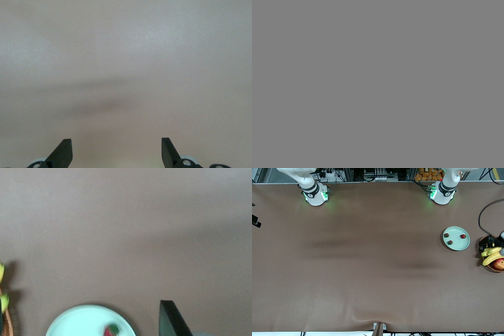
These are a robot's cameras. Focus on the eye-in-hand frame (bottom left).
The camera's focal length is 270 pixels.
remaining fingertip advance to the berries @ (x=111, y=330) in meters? 0.367
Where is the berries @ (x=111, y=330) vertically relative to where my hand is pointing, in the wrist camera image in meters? down 0.210
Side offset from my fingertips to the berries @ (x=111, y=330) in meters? right 0.037
